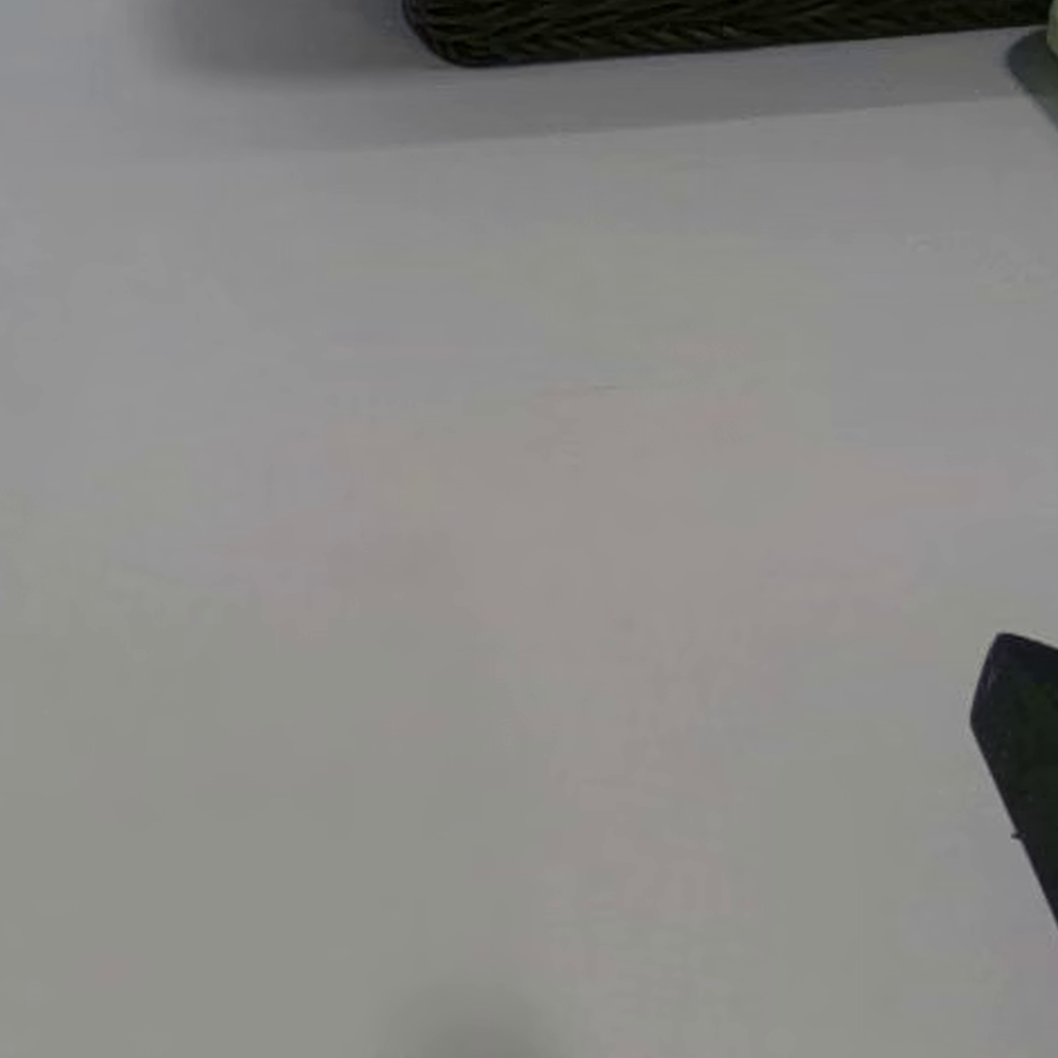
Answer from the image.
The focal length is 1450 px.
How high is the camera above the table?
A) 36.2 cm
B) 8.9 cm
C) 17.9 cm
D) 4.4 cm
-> C
